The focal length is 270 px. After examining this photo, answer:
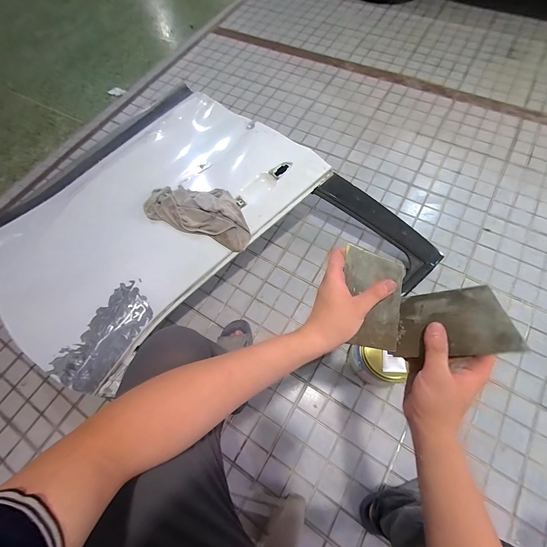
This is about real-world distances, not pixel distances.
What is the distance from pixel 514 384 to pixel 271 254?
90.0 cm

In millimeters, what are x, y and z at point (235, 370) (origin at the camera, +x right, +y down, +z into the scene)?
(-43, 112, 311)

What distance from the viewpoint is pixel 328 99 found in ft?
4.873

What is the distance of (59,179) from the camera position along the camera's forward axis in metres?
1.170

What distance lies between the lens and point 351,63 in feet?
5.347

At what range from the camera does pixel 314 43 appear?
1.755 metres

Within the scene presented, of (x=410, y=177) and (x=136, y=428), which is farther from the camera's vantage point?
(x=410, y=177)

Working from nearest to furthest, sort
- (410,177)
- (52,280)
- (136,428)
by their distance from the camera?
(136,428) < (52,280) < (410,177)

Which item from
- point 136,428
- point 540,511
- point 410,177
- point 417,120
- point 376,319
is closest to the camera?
point 136,428

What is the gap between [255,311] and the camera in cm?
100.7

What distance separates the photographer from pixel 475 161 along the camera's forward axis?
1.247m

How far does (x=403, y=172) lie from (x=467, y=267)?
1.660 feet

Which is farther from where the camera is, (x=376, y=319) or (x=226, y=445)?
(x=226, y=445)

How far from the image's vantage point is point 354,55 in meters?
1.683

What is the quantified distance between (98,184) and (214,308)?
0.706m

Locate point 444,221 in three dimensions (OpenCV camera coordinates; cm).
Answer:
(69.3, -21.0, 110.0)

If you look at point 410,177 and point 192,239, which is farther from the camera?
point 410,177

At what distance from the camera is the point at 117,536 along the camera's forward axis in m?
0.342

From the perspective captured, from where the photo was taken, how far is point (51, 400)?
0.927 m

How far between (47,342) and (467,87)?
243.8 centimetres

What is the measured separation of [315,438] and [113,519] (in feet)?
2.027

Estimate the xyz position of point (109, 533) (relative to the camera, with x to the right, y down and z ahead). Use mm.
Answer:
(-205, 324, 337)

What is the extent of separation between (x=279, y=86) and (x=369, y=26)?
0.871 meters
